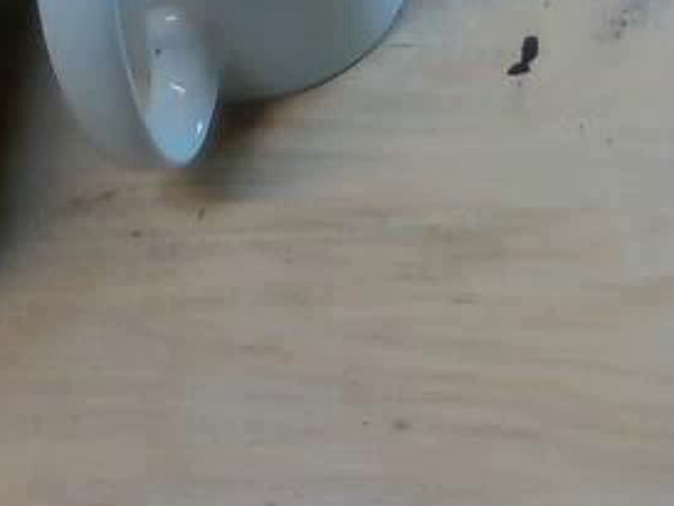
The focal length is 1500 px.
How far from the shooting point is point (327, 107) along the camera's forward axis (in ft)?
1.229

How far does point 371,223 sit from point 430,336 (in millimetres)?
35

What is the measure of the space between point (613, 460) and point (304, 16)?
0.131m

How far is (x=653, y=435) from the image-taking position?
0.305 m

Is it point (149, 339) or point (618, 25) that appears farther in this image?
point (618, 25)

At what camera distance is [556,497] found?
11.85 inches

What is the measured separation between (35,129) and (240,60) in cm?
5.8

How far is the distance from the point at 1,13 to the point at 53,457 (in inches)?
5.44

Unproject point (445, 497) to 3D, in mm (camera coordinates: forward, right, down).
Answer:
(306, 22, 50)

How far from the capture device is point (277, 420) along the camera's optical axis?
1.065 feet

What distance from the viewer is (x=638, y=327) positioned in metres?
0.321

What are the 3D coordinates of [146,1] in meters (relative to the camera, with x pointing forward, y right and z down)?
(0.331, -0.040, -0.054)

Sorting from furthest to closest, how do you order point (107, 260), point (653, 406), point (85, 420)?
point (107, 260) > point (85, 420) > point (653, 406)

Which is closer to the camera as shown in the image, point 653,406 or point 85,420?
point 653,406

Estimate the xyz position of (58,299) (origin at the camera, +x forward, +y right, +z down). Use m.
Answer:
(0.355, -0.064, 0.011)

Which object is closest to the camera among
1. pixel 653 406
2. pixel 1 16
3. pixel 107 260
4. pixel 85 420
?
pixel 653 406

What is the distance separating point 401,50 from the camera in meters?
0.381

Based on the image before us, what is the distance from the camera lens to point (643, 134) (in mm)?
351

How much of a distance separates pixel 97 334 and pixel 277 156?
0.061m

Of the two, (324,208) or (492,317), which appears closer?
(492,317)

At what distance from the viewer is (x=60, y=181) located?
376mm

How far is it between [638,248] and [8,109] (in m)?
0.164

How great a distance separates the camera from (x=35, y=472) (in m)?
0.329
